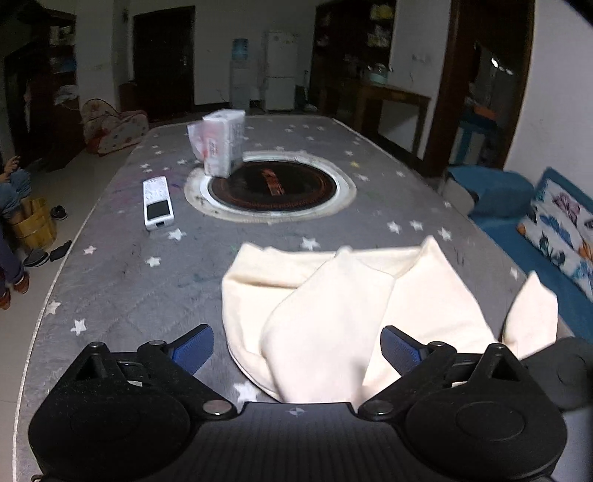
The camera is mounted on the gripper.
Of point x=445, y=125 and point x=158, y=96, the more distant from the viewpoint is point x=158, y=96.
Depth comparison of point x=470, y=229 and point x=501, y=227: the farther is point x=501, y=227.
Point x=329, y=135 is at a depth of 80.2 centimeters.
